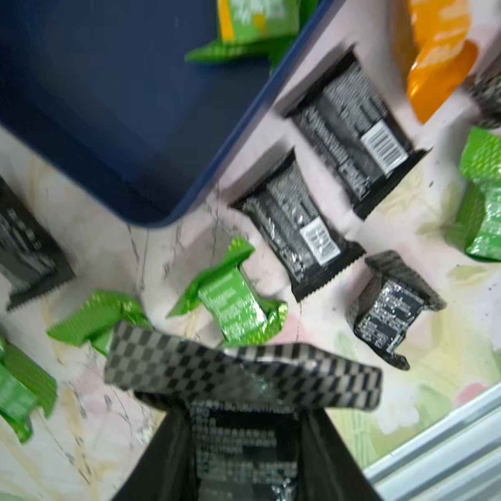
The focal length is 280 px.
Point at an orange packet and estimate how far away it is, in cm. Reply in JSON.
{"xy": [435, 56], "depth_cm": 14.3}
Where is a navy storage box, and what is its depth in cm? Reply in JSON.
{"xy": [76, 72], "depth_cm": 17.7}
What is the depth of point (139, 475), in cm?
6.2
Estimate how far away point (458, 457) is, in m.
0.22
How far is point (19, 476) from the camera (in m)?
0.25
